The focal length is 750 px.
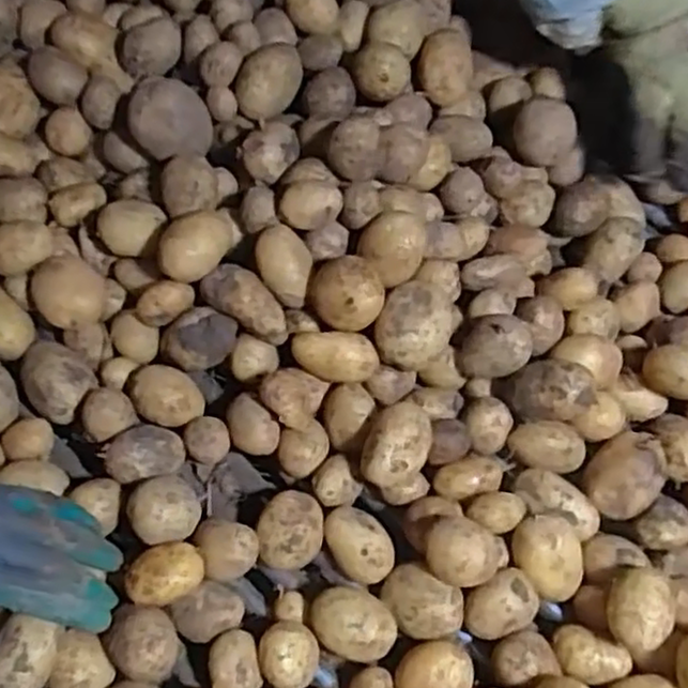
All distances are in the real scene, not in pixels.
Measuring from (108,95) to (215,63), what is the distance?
96 mm

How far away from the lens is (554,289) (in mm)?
609

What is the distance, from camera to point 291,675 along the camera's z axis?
1.552ft

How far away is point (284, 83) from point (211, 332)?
0.228m

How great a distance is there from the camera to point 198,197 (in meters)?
0.598

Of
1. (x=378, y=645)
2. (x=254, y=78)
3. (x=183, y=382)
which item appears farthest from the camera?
(x=254, y=78)

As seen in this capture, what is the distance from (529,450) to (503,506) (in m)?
0.056

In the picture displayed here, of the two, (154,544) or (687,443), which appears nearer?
(154,544)

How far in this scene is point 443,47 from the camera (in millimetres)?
667

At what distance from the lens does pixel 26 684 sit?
0.433m

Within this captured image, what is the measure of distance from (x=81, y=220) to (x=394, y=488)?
34.0 cm

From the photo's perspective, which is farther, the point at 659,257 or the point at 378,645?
the point at 659,257

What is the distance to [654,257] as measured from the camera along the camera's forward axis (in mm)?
685

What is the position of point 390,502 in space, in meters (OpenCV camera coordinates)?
(0.034, 0.118, 0.554)

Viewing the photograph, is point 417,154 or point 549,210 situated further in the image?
point 549,210

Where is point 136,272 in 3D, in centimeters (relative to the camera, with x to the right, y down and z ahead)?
(-16.9, -5.8, 61.0)

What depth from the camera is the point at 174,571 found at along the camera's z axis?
0.480 m

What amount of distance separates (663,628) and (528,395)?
0.589 ft

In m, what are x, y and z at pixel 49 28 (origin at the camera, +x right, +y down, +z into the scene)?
(-0.263, -0.281, 0.679)

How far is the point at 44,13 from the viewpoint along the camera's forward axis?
702mm

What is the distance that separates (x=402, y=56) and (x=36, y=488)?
46.0cm

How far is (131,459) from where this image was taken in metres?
0.528

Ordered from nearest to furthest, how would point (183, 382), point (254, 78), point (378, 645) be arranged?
point (378, 645)
point (183, 382)
point (254, 78)
